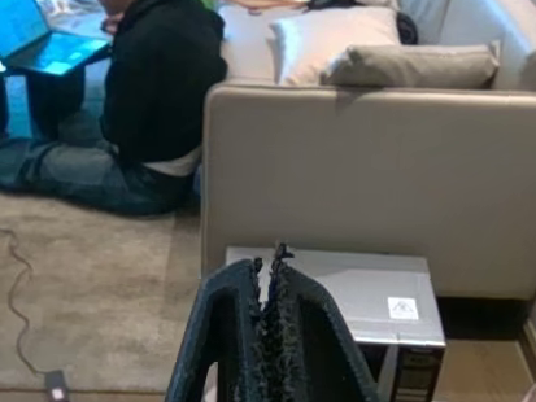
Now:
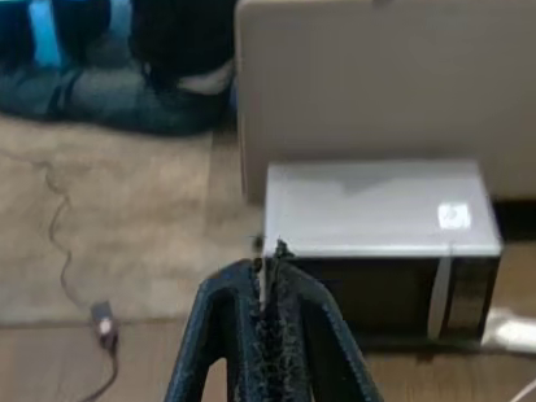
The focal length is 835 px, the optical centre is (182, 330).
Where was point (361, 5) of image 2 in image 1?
[324, 104]
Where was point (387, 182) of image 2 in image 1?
[340, 272]
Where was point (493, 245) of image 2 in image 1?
[438, 338]
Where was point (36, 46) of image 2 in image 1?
[9, 118]
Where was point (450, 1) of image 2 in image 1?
[407, 107]
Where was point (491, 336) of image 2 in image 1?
out of view
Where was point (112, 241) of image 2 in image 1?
[70, 312]
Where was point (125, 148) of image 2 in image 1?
[88, 223]
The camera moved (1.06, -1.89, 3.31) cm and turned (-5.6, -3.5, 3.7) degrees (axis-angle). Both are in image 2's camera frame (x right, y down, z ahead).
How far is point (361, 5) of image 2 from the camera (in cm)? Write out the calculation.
Match in image 1: (324, 104)
Lens distortion: small
Without the rotation = (324, 104) rotated by (5.6, 3.5, -3.7) degrees = (364, -1)
Parallax in y = -1 - 5 = -6 px, too small to triangulate
Estimated depth ≈ 174.7 cm
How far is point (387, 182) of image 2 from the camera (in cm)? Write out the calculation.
Match in image 1: (340, 272)
Lens distortion: small
Without the rotation = (340, 272) rotated by (5.6, 3.5, -3.7) degrees = (389, 176)
Parallax in y = 176 - 182 = -6 px, too small to triangulate
Estimated depth ≈ 192.2 cm
